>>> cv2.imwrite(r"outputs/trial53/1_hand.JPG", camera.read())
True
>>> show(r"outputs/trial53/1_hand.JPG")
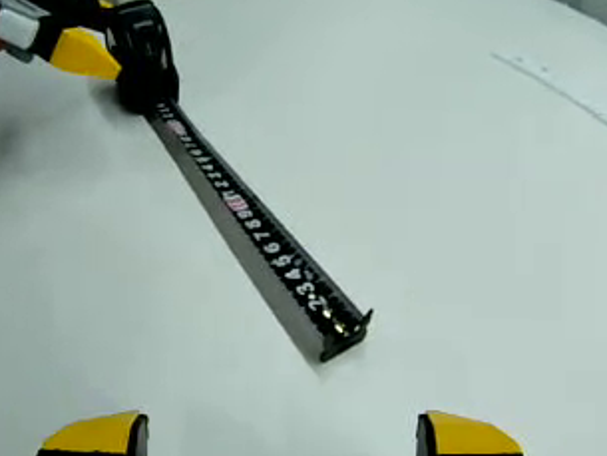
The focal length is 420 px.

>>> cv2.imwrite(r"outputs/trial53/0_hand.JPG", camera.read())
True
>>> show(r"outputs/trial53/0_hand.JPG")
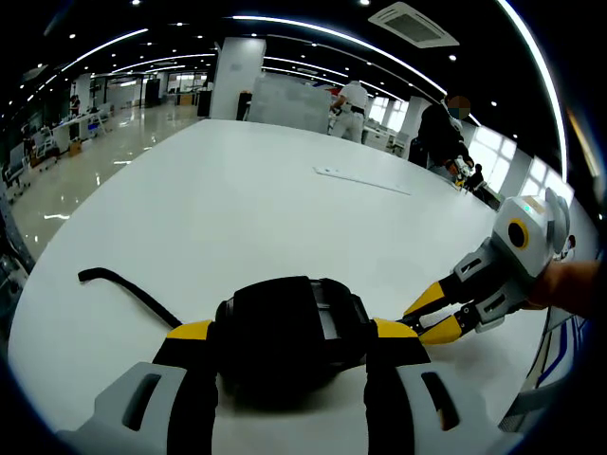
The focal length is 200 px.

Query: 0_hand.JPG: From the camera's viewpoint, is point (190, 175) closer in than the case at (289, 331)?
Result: no
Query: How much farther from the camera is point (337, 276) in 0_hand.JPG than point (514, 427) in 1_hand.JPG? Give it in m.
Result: 0.064 metres
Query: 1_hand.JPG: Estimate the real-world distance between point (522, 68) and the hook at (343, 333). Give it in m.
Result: 0.370 metres
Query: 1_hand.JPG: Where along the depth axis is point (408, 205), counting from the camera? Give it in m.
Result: 0.238 metres
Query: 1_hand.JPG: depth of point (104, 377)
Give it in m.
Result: 0.161 metres
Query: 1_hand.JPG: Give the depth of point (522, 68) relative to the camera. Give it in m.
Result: 0.386 metres
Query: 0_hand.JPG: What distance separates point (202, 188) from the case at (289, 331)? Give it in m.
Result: 0.293 metres
